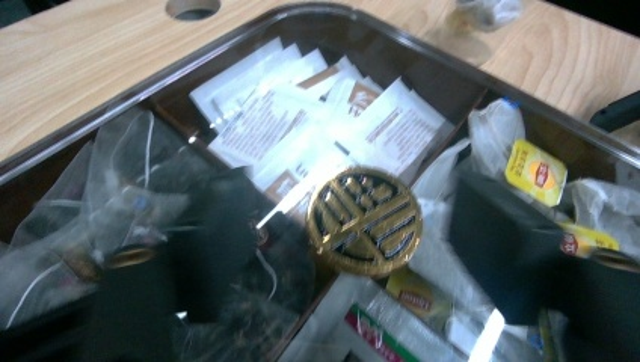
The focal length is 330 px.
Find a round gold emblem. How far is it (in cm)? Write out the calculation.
Pixel: (363, 213)
Opposite edges: (308, 207), (419, 235)
Span in pixels = √((419 − 308)² + (235 − 207)²) = 114 px
Actual span ≈ 3.1 cm
Distance from the camera = focal length × actual span ÷ span in pixels = 330 × 3.1 ÷ 114 = 9.0 cm
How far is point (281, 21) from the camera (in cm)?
20.0
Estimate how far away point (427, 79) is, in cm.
19.4
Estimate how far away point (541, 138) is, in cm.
17.2
